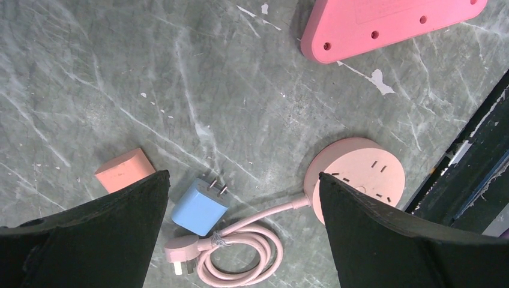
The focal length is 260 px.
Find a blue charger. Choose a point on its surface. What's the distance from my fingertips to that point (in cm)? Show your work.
Where the fingertips would meet: at (243, 176), depth ≈ 14.9 cm
Blue charger: at (202, 206), depth ≈ 25.0 cm
Forward = object depth − fingertip depth = 25.0 − 14.9 = 10.1 cm
Right of the fingertips ≈ -4.3 cm
Down from the fingertips ≈ 4.2 cm
Straight-line distance = √(forward² + right² + down²) = √(10.1² + (-4.3)² + 4.2²) = 11.8 cm
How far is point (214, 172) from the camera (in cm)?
26.8
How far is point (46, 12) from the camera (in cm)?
19.8
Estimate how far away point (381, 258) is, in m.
0.076
